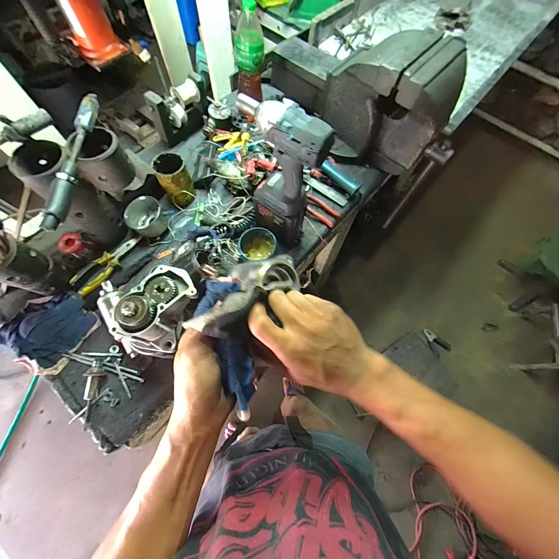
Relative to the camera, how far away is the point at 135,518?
0.248 m

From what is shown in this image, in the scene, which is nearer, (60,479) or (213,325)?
(213,325)

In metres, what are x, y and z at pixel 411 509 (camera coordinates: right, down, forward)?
(0.617, 1.074, 1.177)

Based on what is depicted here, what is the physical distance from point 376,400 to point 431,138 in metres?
0.659

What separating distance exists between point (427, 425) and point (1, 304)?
0.848 meters

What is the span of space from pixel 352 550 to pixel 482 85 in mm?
1356

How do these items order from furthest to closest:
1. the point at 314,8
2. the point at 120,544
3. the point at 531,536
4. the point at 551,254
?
the point at 551,254 > the point at 314,8 > the point at 120,544 > the point at 531,536

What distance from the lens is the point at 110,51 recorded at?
29.19 inches

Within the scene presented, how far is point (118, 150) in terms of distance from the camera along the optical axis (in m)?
0.469

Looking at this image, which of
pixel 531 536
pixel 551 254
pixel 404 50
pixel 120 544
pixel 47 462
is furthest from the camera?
pixel 551 254

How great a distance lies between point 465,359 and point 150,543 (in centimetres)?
169.0

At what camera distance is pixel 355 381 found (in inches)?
10.25

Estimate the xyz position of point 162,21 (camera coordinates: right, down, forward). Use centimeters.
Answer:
(-44.1, -97.5, 95.4)

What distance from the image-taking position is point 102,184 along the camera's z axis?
1.648 ft

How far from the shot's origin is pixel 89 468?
1.184 m

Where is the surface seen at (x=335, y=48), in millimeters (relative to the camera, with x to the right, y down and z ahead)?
(216, -892, 974)

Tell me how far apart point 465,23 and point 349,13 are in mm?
505

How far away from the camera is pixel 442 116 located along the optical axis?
60.0cm

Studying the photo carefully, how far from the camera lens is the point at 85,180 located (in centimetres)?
49.0

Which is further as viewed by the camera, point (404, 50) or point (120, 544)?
point (404, 50)

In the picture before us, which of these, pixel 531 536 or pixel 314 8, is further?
pixel 314 8

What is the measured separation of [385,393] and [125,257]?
644 millimetres

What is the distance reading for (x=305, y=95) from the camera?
30.53 inches
